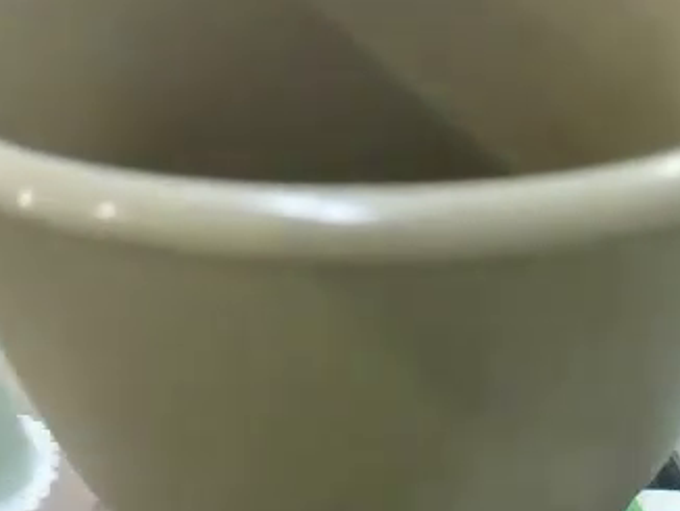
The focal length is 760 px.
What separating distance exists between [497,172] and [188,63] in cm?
4.9

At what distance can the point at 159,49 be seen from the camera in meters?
0.10

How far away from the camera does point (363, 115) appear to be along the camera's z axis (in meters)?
0.11

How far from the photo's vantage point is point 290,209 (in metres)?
0.04

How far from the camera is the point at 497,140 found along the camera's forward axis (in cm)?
11.1

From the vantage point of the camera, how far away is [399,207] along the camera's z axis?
0.04 m

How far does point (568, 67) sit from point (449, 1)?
0.063ft

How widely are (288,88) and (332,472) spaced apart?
0.228ft

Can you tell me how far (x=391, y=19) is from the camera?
0.10 m

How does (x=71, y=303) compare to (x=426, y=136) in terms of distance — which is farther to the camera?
(x=426, y=136)

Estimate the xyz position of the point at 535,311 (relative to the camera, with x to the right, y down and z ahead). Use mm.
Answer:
(12, 3, 43)

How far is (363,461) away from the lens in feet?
0.17

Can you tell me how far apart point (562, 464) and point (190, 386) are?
0.097 ft

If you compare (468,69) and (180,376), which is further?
(468,69)

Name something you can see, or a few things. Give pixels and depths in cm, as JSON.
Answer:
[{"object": "lifted cup", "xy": [359, 345], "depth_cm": 4.4}]

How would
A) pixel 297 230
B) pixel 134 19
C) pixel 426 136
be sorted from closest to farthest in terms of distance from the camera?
pixel 297 230
pixel 134 19
pixel 426 136

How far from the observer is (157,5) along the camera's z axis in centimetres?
9.4

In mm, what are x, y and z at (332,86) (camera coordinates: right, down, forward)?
(-1, -25, 110)
